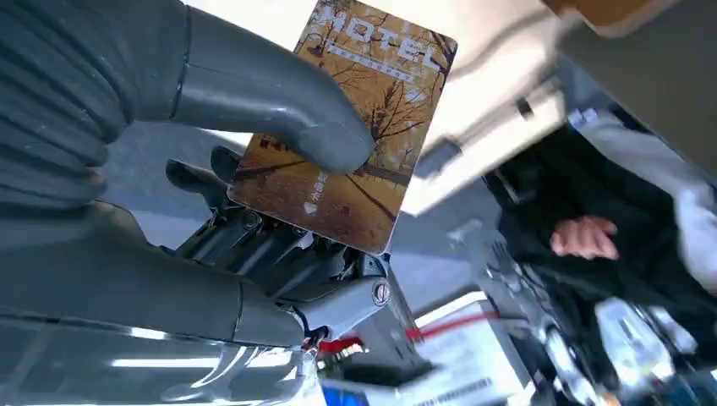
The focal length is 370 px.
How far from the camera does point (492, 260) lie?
2062 mm

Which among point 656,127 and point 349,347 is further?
point 349,347

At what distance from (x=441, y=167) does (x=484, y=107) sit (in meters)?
0.100

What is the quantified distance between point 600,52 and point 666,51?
55 mm

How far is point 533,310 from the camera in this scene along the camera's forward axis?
6.087 ft

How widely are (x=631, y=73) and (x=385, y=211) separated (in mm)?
321

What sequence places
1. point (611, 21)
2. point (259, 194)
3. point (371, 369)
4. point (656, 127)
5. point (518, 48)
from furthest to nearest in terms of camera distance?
point (371, 369) → point (518, 48) → point (656, 127) → point (611, 21) → point (259, 194)

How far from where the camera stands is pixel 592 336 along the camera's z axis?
5.711 feet

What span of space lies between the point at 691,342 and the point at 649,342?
0.359 meters

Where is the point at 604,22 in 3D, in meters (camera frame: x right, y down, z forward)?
(0.116, -0.086, 0.170)

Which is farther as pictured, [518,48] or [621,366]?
[621,366]

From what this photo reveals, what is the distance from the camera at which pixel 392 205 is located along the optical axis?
122 millimetres

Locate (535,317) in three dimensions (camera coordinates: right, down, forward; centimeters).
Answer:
(89.3, 56.6, 184.0)

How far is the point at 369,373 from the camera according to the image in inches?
52.90

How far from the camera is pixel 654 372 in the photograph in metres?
1.618

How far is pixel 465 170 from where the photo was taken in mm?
606

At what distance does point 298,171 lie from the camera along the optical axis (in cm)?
12.0
